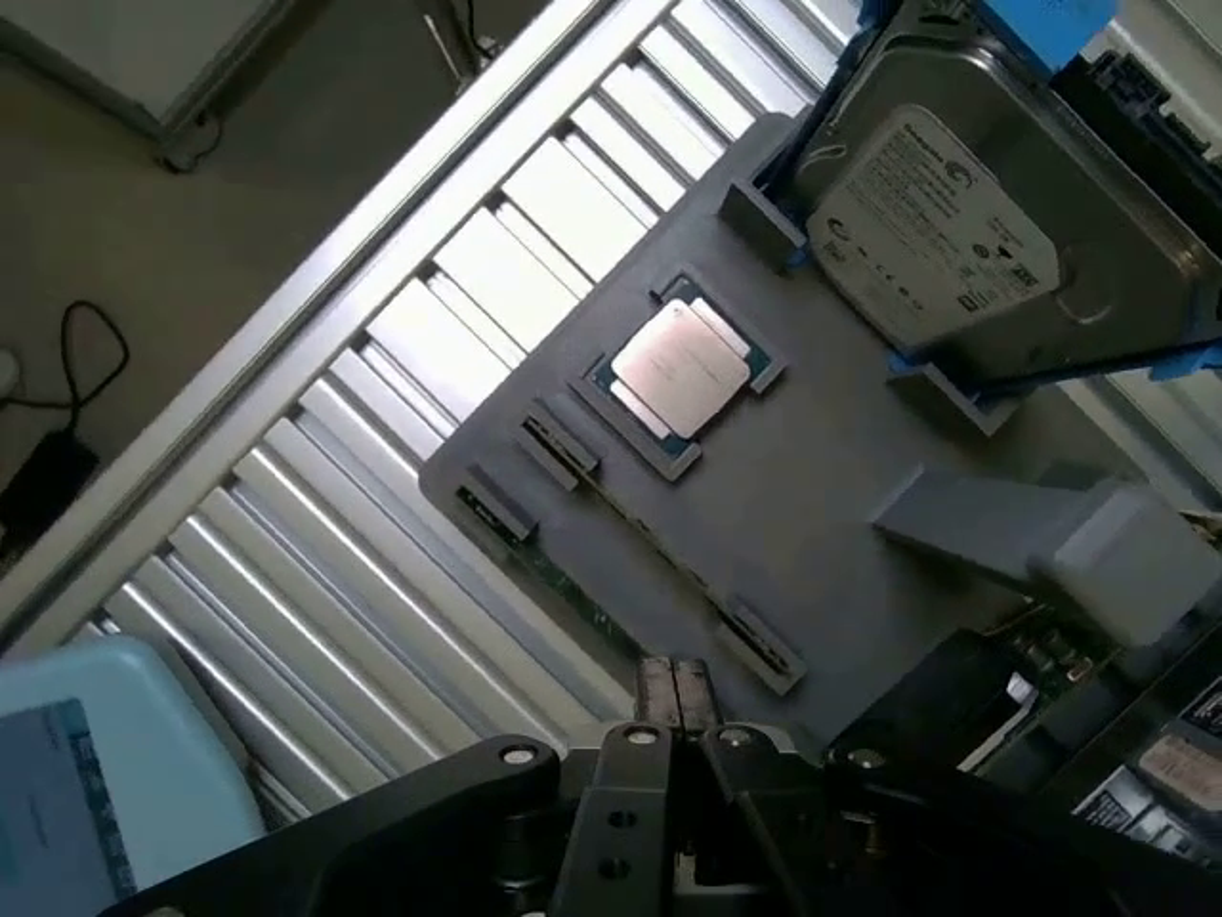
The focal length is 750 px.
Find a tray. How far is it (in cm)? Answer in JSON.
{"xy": [823, 480], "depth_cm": 29.7}
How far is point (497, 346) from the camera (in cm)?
30.8
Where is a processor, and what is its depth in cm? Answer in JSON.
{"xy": [680, 369], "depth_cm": 28.3}
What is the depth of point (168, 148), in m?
1.124
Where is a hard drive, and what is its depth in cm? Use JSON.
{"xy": [936, 211], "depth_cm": 19.9}
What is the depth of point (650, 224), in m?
0.304
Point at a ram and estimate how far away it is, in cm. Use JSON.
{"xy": [650, 543], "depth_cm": 30.0}
